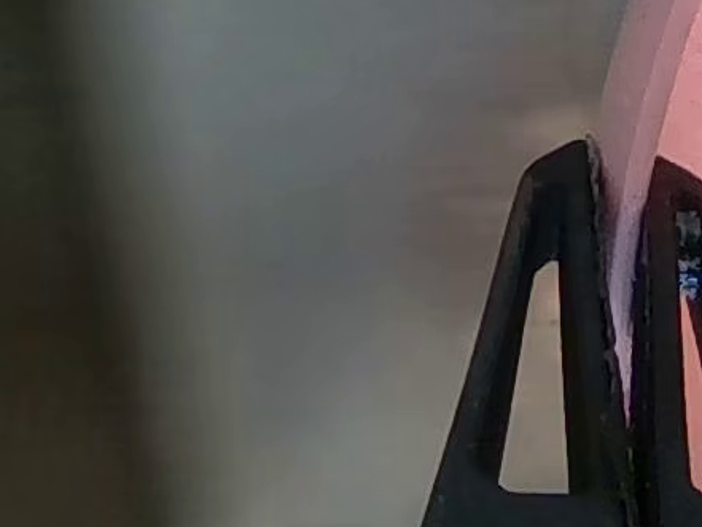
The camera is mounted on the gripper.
Query: Camera distance of the surface at (210, 117)? In m, please. Number only.
Result: 0.348
Query: Say the depth of the surface at (268, 132). In m, please. Number only.
Result: 0.351
Query: Can you tell how far the surface at (209, 121) is from the camera? In m, please. Number only.
Result: 0.348
